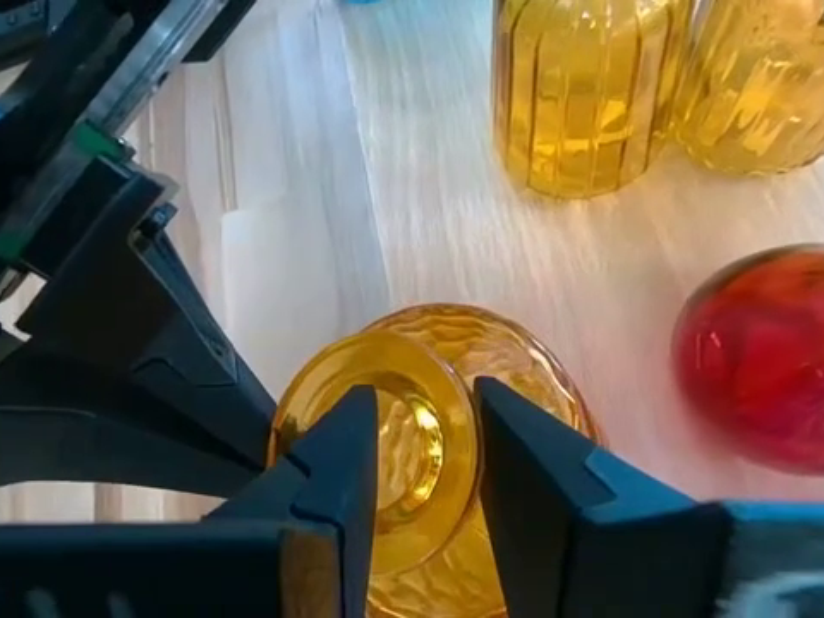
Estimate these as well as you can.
<question>Is the red vase located at (x=792, y=337) inside 0.2 m of the manipulator's finger tips? (Y/N)</question>
<answer>Y</answer>
<question>Find the depth of the yellow vase located at (x=433, y=363). Roughly is fine.</question>
<answer>0.10 m</answer>
<question>in my own camera frame should I move up or down so I'm pointing straight at the yellow vase located at (x=433, y=363)</question>
<answer>up</answer>
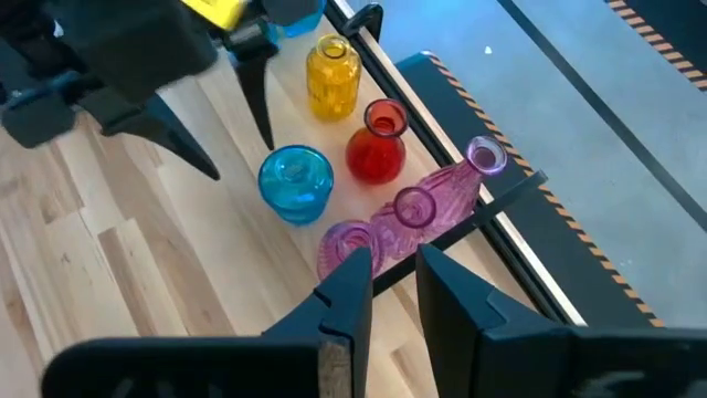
<question>Is the pink ribbed vase located at (x=453, y=184) inside 0.5 m of the manipulator's finger tips? (Y/N)</question>
<answer>Y</answer>
<question>Find the depth of the yellow vase located at (x=333, y=59). Roughly is fine.</question>
<answer>0.37 m</answer>
<question>in my own camera frame should I move up or down so I'm pointing straight at the yellow vase located at (x=333, y=59)</question>
<answer>up</answer>
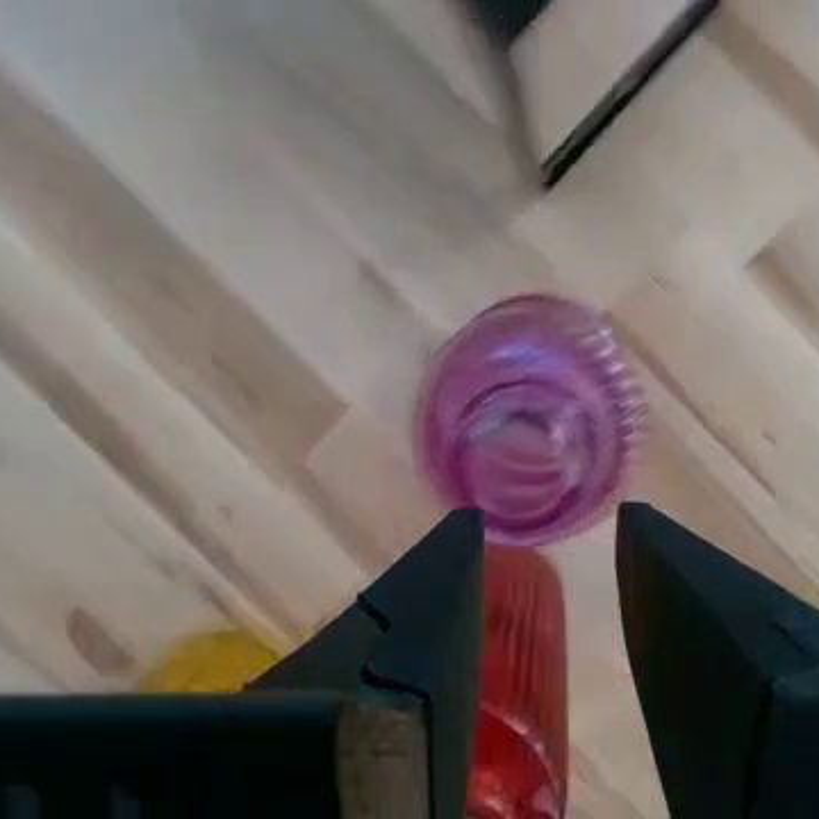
<question>Is the ribbed pink vase located at (x=528, y=412) inside 0.03 m of the manipulator's finger tips? (Y/N)</question>
<answer>N</answer>
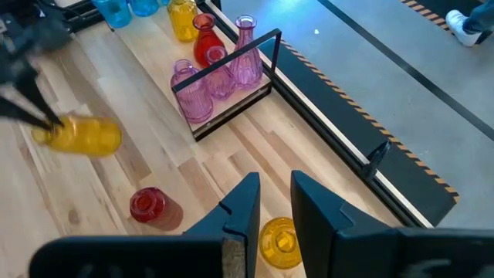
<question>Is the yellow vase located at (x=89, y=135) inside 0.7 m of the manipulator's finger tips? (Y/N)</question>
<answer>Y</answer>
